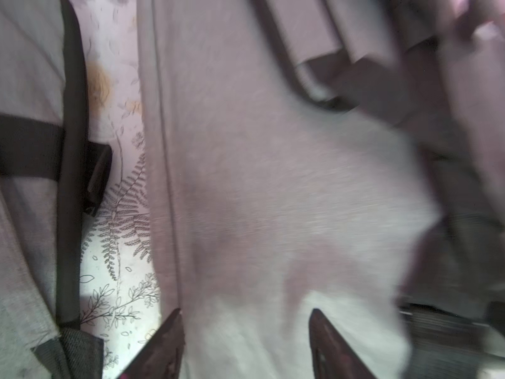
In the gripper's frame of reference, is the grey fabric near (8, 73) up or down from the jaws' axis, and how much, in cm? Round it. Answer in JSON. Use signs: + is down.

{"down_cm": -9}

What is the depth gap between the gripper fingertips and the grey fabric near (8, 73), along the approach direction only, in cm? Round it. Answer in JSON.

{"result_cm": 10}

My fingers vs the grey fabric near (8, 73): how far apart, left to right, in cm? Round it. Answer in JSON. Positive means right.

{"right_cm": -16}

